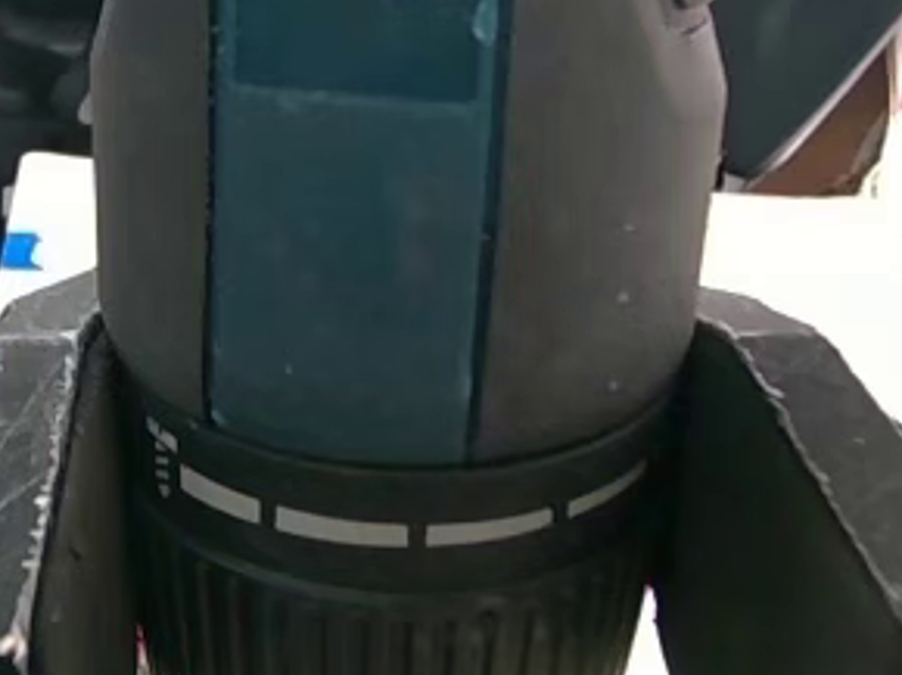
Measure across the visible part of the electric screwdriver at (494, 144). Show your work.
Physical span ≈ 3.5 cm
Edge pixels: (97, 143), (716, 146)
Span in the image = √((716 - 97)² + (146 - 143)²) = 619 px
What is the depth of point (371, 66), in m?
0.063
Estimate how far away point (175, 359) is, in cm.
7.1
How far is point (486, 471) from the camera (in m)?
0.069
